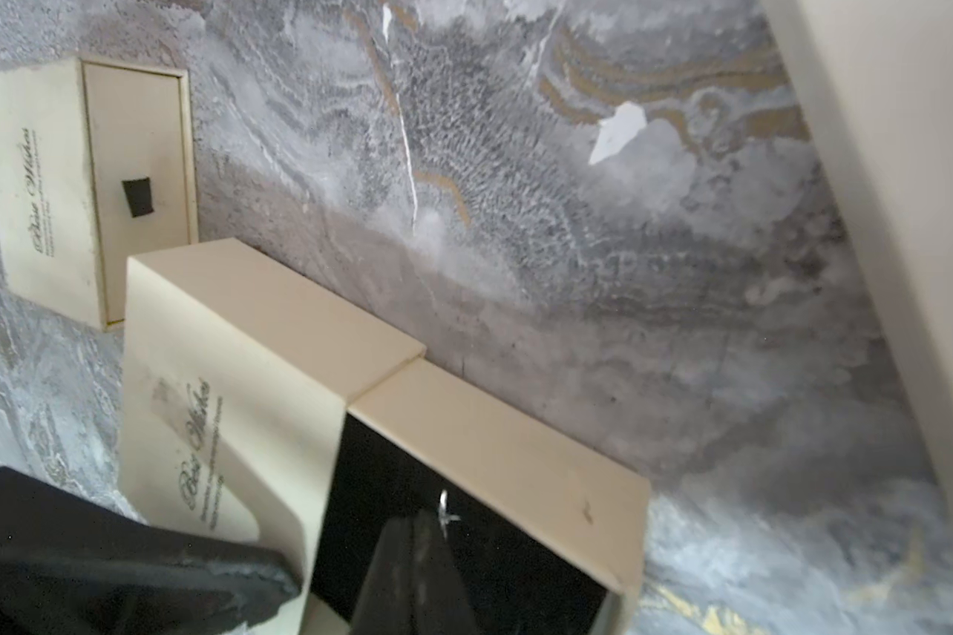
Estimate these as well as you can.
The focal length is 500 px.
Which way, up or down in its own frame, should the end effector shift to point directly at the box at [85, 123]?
up
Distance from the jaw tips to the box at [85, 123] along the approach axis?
8.7 cm
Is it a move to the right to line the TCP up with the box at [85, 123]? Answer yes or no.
no
